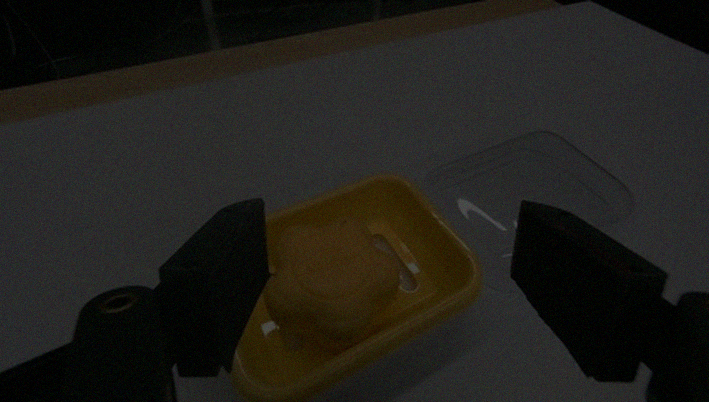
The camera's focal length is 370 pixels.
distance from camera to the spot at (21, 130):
0.281 m.
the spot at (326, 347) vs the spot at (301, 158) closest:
The spot at (326, 347).
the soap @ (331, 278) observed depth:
0.164 m.
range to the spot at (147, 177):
0.257 m.
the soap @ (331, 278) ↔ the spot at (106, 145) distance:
0.223 m.
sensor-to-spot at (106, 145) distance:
0.275 m.
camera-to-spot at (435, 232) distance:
0.204 m.
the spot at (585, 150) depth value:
0.307 m.
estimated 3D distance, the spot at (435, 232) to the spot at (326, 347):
0.085 m.
